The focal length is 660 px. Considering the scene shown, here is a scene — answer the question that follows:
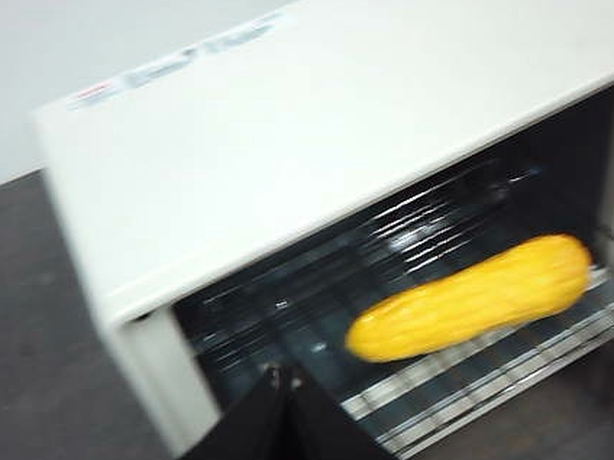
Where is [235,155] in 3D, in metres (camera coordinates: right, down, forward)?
(-0.035, -0.036, 0.321)

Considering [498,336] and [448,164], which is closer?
[448,164]

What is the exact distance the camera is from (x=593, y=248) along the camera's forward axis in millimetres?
401

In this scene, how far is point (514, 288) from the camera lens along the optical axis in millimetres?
344

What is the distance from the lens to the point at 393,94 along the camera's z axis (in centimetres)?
33.1

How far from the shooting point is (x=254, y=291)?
495mm

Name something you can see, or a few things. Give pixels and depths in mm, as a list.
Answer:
- cream-white oven (391, 75): 346 mm
- corn (471, 297): 343 mm

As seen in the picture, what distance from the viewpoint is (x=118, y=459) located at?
0.44 m

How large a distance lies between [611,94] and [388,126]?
13.1 cm

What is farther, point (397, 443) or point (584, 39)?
point (397, 443)

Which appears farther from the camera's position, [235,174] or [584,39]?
[584,39]

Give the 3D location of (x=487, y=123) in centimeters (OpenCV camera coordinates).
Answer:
(8.0, -4.7, 29.7)

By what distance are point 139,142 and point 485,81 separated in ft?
0.58

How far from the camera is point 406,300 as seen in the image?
34.6cm

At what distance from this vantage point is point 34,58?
67.0 centimetres

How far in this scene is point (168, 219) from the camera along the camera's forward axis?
0.968ft

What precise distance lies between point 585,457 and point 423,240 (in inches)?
7.32

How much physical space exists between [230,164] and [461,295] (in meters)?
0.14
